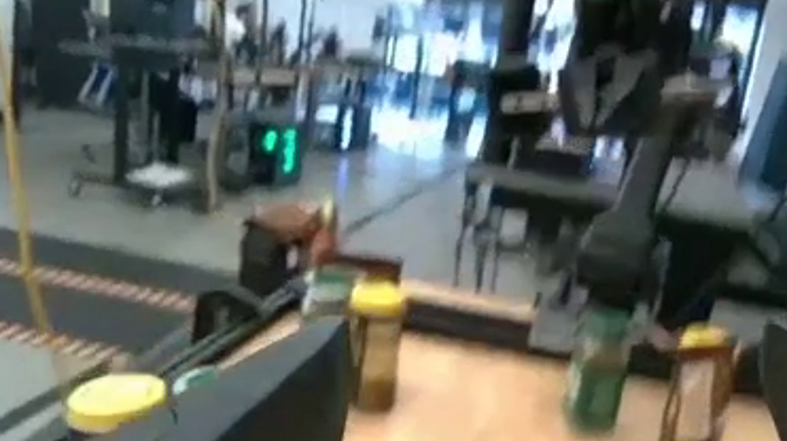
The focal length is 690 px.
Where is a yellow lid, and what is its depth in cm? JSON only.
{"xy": [111, 399], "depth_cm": 36.8}
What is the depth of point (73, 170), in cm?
444.8
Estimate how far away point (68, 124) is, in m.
5.427
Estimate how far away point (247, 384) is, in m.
0.080
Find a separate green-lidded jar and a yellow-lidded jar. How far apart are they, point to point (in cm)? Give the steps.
Separate green-lidded jar: pixel (597, 378), depth ≈ 60.9 cm
Yellow-lidded jar: pixel (374, 297), depth ≈ 58.8 cm
Gap across the image ≈ 20.7 cm
Depth gap = 60.9 − 58.8 = 2.1 cm
Total distance = √(gap across the image² + depth gap²) = √(20.7² + 2.1²) = 20.8 cm
